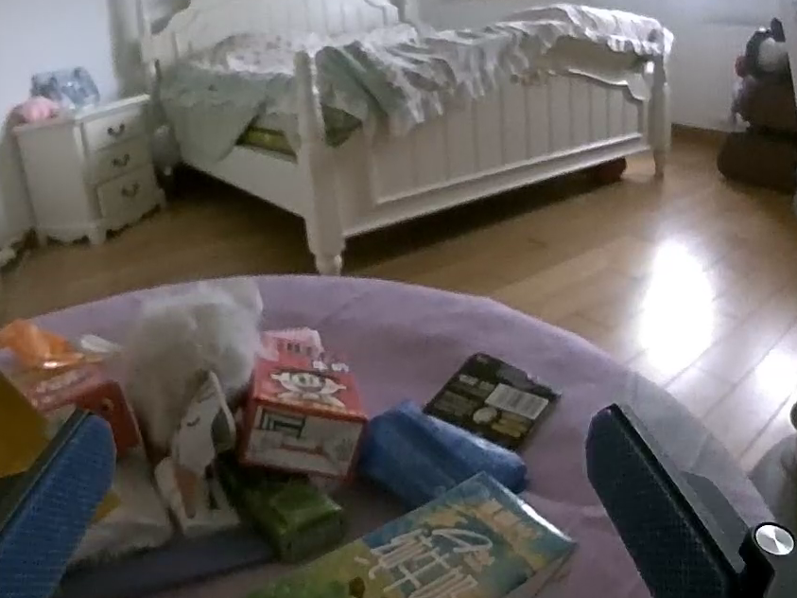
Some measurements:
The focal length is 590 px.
> What's the distance from my viewpoint to the blue roll at [414, 456] (m)?
0.237m.
> Find the depth of the small red box at [303, 413]. Measure in m.
0.232m.
> The small red box at [303, 413] less wide than 0.096m?
Yep.
